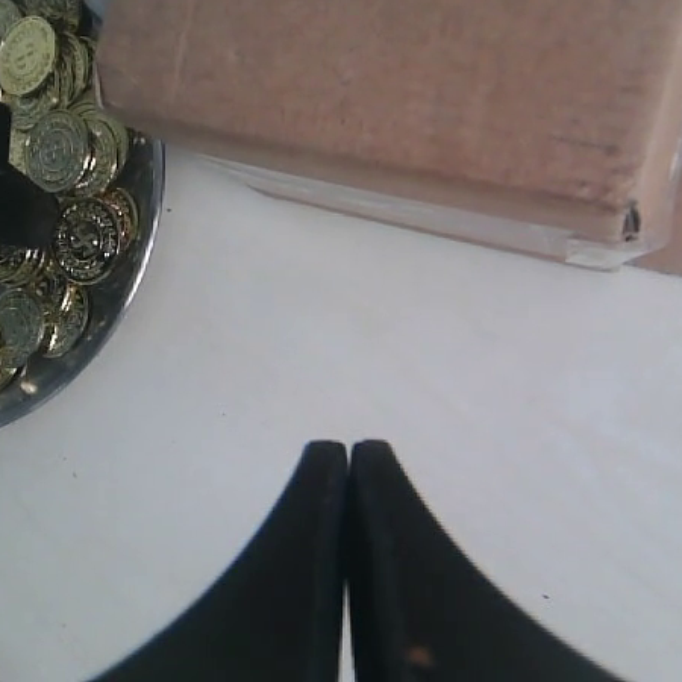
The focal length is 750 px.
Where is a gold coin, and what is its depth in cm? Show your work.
Pixel: (29, 49)
Opposite edges: (27, 17), (27, 93)
Apparent size = 93 - 17 = 76 px
Real size ≈ 3.3 cm
Depth = focal length * real size / apparent size = 750 * 3.3 / 76 = 32.6 cm
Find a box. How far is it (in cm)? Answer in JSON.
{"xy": [493, 99], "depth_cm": 15.3}
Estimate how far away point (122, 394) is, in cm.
29.3
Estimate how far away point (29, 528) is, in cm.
29.9
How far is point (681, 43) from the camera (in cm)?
14.5
